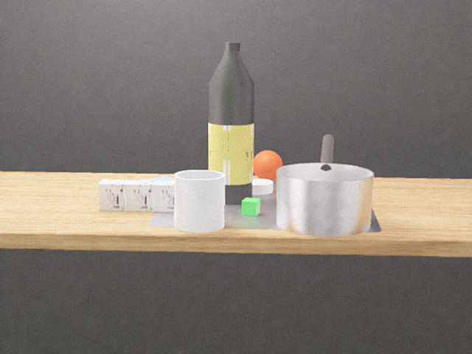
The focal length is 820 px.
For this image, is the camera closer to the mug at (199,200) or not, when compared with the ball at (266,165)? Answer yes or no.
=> Yes.
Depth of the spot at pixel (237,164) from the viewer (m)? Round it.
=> 1.6
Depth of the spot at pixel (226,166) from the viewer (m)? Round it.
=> 1.6
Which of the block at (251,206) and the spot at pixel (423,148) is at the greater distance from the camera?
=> spot at pixel (423,148)
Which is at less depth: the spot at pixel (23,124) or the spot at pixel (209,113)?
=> spot at pixel (209,113)
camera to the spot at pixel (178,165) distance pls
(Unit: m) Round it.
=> 2.2
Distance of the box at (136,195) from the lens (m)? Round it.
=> 1.5
